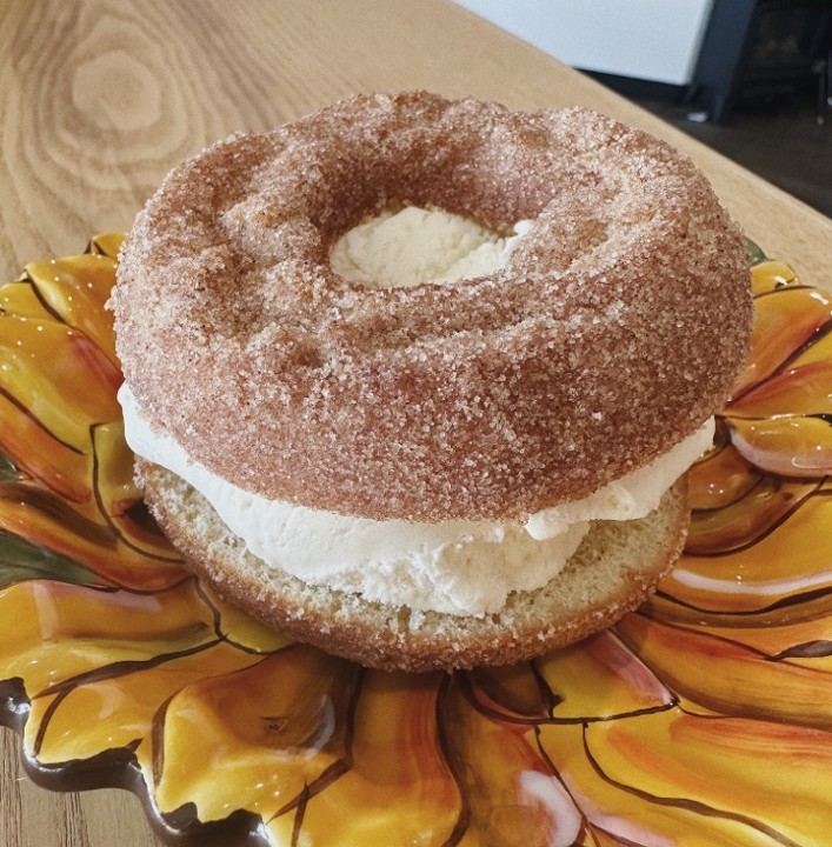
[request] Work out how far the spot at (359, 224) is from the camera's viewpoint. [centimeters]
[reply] 22.6
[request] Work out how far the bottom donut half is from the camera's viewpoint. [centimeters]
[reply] 20.3
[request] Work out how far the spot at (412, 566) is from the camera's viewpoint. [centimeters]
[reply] 20.1
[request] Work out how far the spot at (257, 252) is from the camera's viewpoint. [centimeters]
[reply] 20.3
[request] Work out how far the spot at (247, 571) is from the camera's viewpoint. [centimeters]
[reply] 21.1
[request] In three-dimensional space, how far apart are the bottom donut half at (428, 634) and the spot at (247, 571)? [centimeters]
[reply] 3.1
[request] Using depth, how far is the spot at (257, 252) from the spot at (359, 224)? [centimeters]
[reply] 2.9
